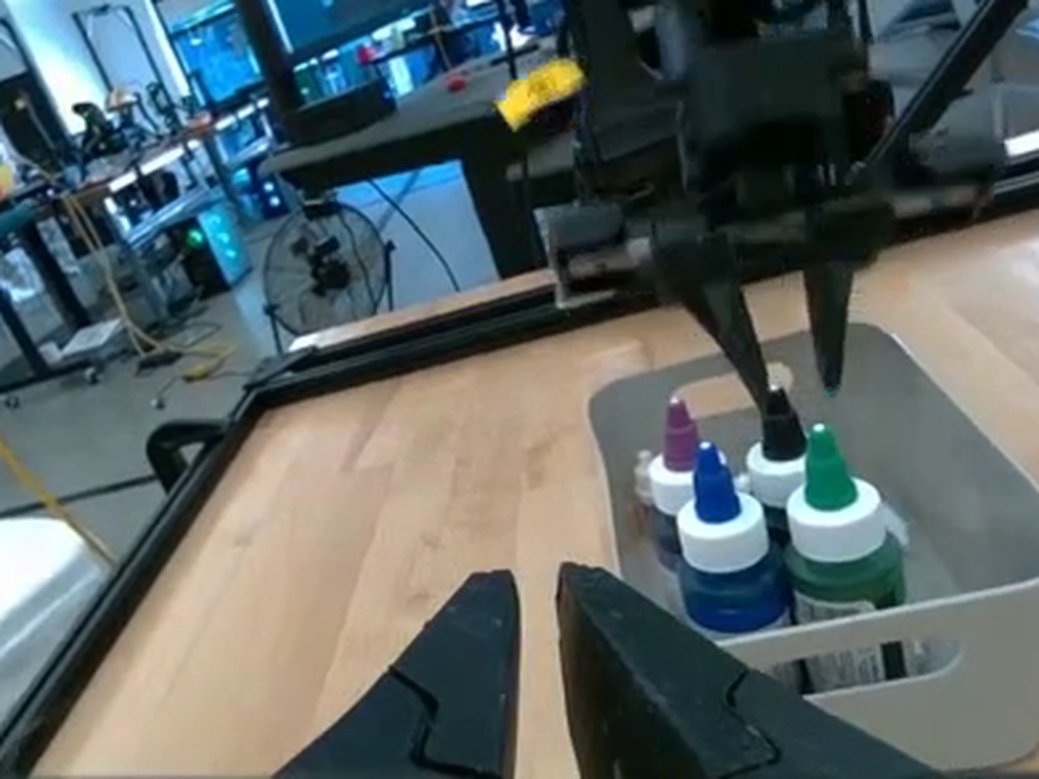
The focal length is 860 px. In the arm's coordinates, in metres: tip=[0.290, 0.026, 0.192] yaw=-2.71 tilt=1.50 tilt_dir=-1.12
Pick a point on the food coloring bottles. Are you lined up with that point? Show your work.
Food coloring bottles: pixel (730, 541)
Where the gripper would land if lowered straight down: below the picture
Error right in the picture ≈ 0.049 m
Error up in the picture ≈ 0.137 m
Picture right, in the arm's axes = (cos(yaw), sin(yaw)) = (cos(-2.71), sin(-2.71)) = (-0.908, -0.418)
Picture up, in the arm's axes = (-sin(yaw), cos(yaw)) = (0.418, -0.908)
Move = error right · picture right + error up · picture up = 0.049 · (-0.908, -0.418) + 0.137 · (0.418, -0.908) = (0.013, -0.145) m
Goal = tip + move = (0.290, 0.026) + (0.013, -0.145) = (0.303, -0.119) m
Distance to move = √(0.013² + (-0.145)²) = 0.146 m
Lined up (within 0.02 m)? 0.146 ≥ 0.02, so no
